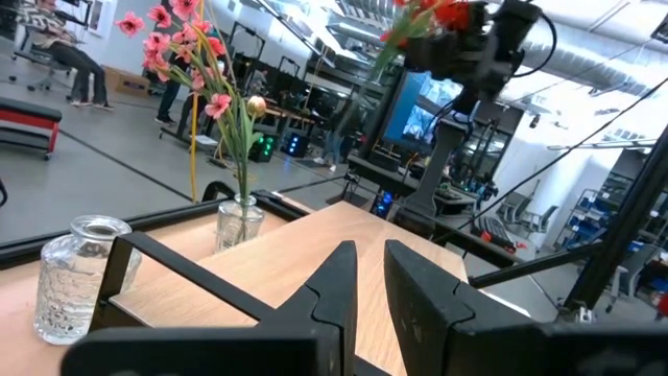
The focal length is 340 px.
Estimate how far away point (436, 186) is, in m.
0.769
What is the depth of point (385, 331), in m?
0.221
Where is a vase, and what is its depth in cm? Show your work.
Pixel: (75, 254)
Edge pixels: (43, 339), (97, 215)
Span in the image = sqrt((97 - 43)^2 + (339 - 215)^2) = 135 px
Physical span ≈ 11.1 cm
Depth = focal length * physical span / span in the image = 340 * 11.1 / 135 = 28.0 cm
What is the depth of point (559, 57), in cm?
362.9
